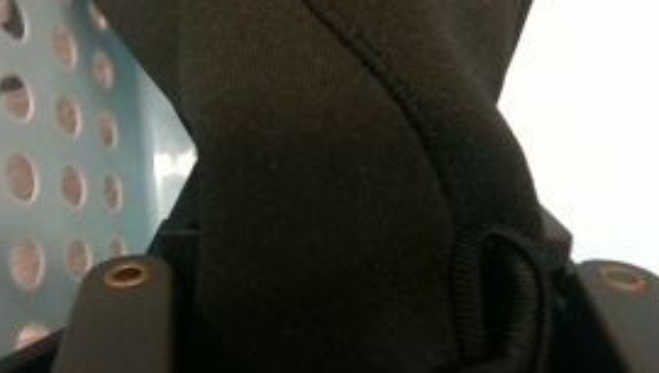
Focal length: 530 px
Seen from the camera, the spot at pixel x=211, y=171 lies at a depth of 7 cm.
Taking the spot at pixel x=440, y=106 as the reference, the spot at pixel x=577, y=37 is farther away by 6 cm.
Of the spot at pixel x=623, y=137 and the spot at pixel x=98, y=303, the more distant from the viewpoint is the spot at pixel x=623, y=137.
From where the picture was taken, the spot at pixel x=633, y=118 is about 13 cm away.
The estimated distance from the spot at pixel x=623, y=137 to the spot at pixel x=98, y=303 is 12 cm.
The camera is separated from the spot at pixel x=135, y=166 by 14 cm.
Taking depth into account, the spot at pixel x=211, y=171 and the spot at pixel x=577, y=37 are 11 cm apart.
